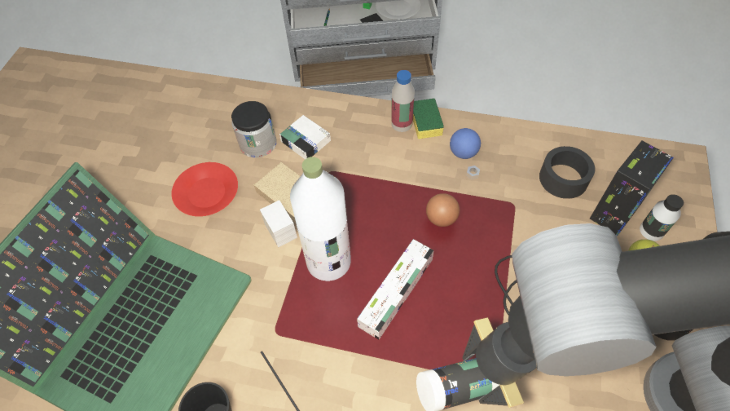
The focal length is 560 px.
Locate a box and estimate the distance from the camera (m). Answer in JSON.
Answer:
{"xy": [631, 187], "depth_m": 1.009}

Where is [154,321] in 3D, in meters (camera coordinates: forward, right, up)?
(1.035, -0.388, -0.214)

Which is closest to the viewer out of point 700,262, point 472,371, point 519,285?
point 700,262

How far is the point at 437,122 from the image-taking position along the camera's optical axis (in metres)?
1.252

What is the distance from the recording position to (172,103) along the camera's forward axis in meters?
1.352

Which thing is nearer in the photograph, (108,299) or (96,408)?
(96,408)

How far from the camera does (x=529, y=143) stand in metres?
1.255

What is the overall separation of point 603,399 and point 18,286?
3.275ft

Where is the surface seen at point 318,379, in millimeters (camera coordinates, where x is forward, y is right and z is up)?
(981, -82, -304)

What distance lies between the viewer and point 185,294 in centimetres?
106.3

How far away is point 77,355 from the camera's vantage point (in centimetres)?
100.2

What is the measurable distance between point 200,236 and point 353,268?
323 millimetres

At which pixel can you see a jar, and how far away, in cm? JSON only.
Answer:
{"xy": [253, 129], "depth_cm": 117.4}

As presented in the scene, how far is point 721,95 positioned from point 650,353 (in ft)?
6.732

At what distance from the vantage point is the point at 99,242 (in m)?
1.043

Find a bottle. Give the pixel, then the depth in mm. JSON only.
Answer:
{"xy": [402, 102], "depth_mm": 1202}

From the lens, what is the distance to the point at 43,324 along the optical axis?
0.972 metres

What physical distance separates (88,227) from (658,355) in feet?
3.429

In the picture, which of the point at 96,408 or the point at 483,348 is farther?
the point at 96,408

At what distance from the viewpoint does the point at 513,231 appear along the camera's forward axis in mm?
1133
